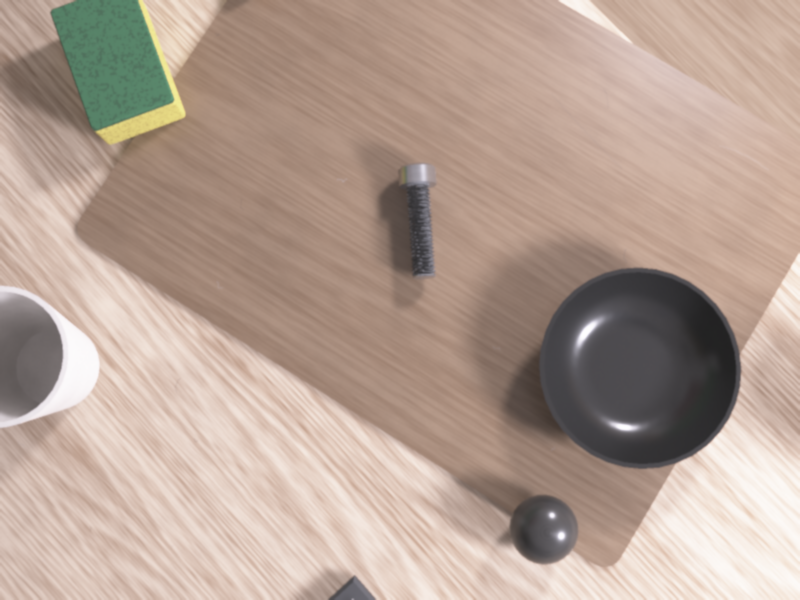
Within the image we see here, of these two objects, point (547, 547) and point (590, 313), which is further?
point (590, 313)

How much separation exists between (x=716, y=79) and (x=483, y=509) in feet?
3.689

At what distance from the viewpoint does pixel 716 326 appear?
0.652 m

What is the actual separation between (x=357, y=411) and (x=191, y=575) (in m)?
0.149

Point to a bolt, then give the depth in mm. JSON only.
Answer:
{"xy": [419, 215], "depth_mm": 670}

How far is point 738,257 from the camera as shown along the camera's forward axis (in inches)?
26.90

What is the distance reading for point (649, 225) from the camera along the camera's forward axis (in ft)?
2.252

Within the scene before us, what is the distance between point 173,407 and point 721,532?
0.365 metres

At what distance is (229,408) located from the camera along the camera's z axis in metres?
0.676

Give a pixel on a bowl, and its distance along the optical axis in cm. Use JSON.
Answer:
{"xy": [640, 368], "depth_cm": 67.0}

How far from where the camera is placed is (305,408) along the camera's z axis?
2.216 ft

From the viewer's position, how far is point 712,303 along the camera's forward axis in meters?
0.647

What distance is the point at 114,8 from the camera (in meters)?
0.669

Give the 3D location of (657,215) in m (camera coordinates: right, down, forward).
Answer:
(0.172, -0.056, 0.687)

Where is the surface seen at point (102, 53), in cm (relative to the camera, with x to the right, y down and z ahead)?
(-19.2, -15.9, 66.5)

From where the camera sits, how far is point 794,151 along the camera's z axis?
0.692 metres

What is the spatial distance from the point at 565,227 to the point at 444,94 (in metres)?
0.122

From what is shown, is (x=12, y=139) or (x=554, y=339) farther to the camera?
(x=12, y=139)

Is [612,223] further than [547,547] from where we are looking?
Yes
